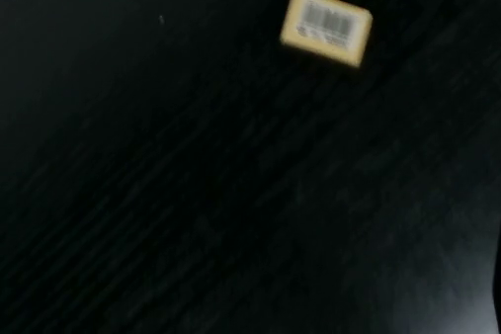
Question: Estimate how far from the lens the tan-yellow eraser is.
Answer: 0.255 m

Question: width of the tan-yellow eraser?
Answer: 0.024 m

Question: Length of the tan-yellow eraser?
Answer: 0.037 m

